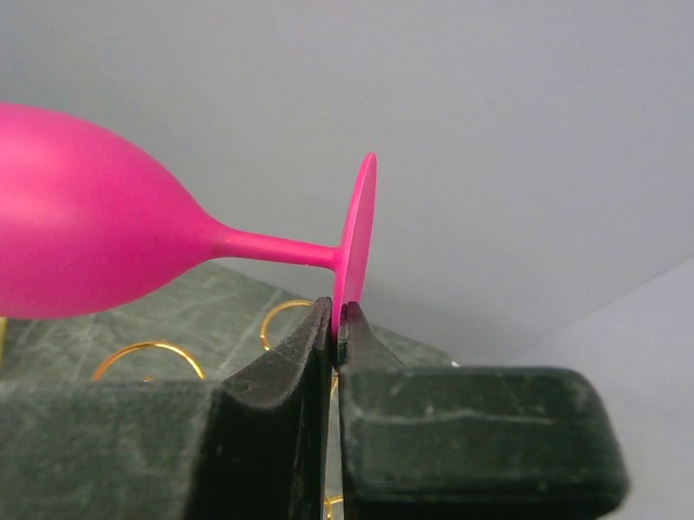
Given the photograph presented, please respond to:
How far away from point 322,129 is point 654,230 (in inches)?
14.78

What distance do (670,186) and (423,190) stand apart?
246 millimetres

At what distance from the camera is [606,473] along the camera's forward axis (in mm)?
34

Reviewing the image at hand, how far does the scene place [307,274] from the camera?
2.137 ft

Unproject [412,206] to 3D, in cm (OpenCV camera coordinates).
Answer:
(6.9, -6.1, 51.2)

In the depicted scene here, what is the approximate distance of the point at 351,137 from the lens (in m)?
0.454

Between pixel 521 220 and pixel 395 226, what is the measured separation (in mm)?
150

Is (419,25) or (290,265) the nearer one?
(419,25)

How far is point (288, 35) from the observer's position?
0.383 metres

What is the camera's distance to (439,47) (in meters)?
0.370

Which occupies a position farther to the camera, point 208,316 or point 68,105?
point 208,316

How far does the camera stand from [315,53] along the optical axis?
392 mm

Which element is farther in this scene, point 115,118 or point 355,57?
point 115,118

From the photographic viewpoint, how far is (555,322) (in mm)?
609

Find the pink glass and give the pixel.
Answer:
(88, 244)

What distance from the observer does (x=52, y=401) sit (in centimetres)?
3.5

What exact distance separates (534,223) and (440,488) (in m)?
0.505

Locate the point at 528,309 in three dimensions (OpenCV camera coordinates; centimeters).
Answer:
(24.7, 7.5, 60.5)
